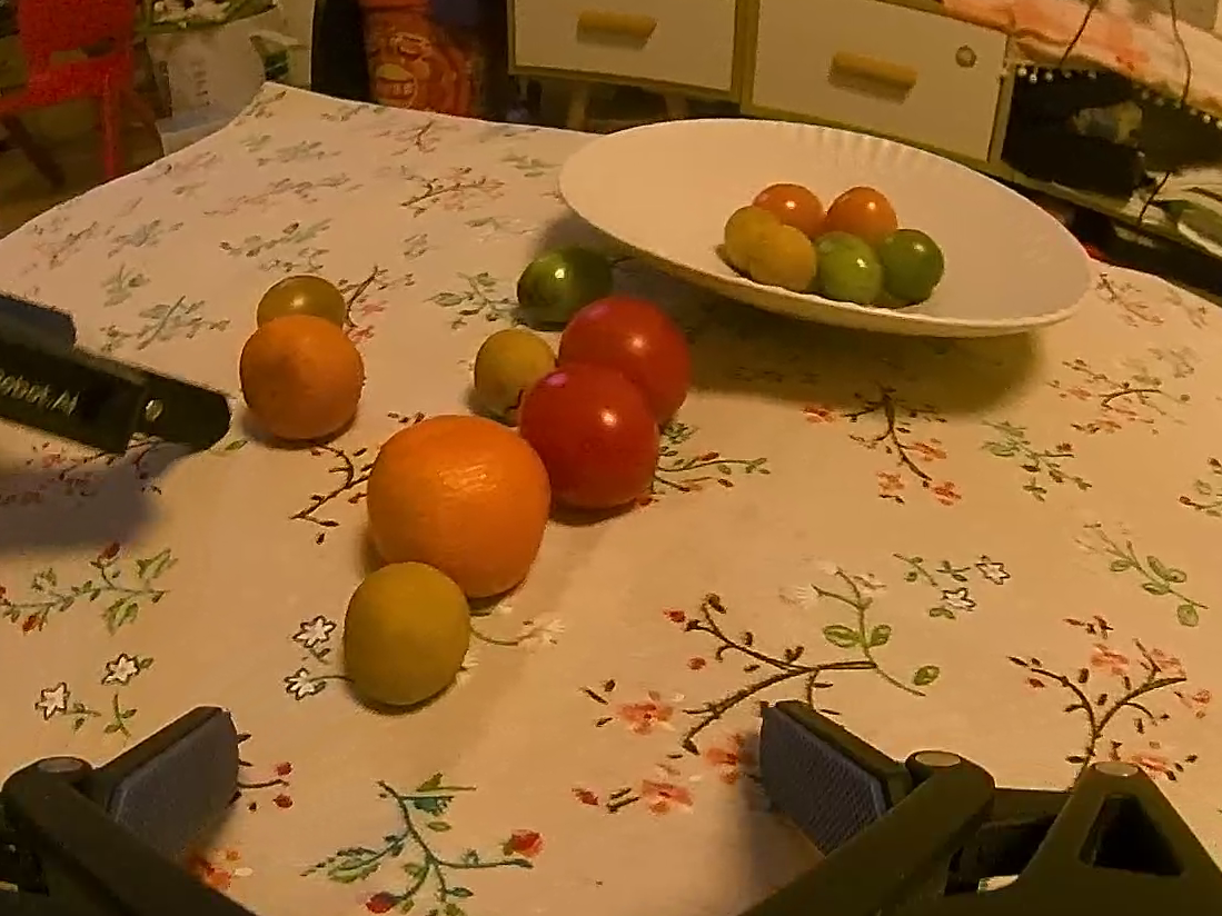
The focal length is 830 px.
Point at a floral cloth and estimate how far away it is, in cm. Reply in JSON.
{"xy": [895, 523], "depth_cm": 19.9}
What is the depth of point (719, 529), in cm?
19.9
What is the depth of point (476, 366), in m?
0.244
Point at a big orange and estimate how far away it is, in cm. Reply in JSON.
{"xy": [458, 503], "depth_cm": 17.2}
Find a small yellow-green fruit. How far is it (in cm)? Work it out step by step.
Location: (406, 634)
Edges: (407, 561), (407, 709)
Span in pixels = 709 - 561 = 148 px
Real span ~ 3.0 cm
Depth = focal length * real span / span in pixels = 830 * 3.0 / 148 = 16.8 cm
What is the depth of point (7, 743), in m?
0.159
